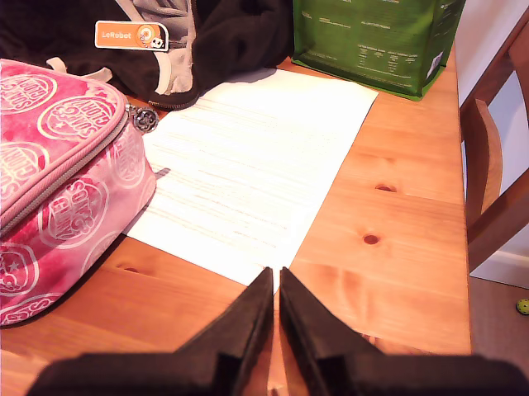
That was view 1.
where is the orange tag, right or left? Left
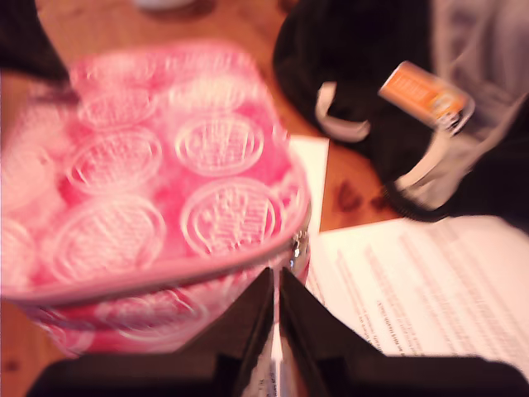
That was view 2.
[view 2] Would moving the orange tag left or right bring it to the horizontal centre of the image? Left
